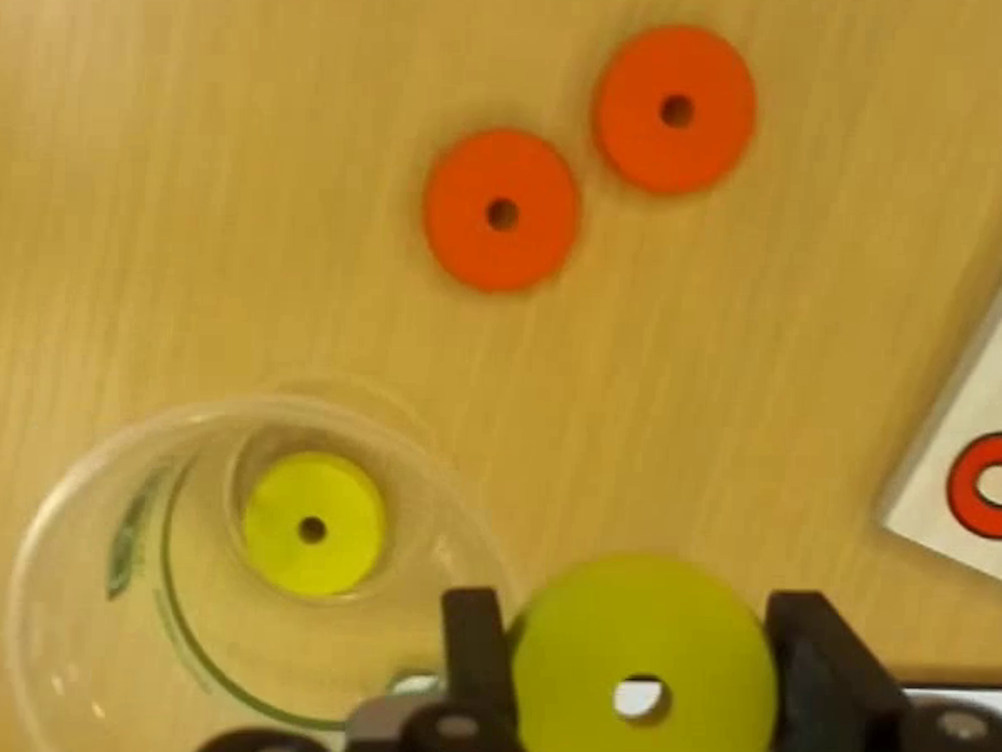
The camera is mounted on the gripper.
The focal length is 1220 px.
Before I pick it up, is the orange disc located at (674, 89) wider than 3 in? (Y/N)
Answer: N.
How wide should I open the fingers to get around the yellow coin located at (312, 517)?
Answer: 1.4 in.
How far from the orange disc located at (674, 89) is the yellow coin located at (312, 517)?
Answer: 5.3 in.
How far is the orange disc located at (674, 89) from me, looking through this camera?
Answer: 11.0 in.
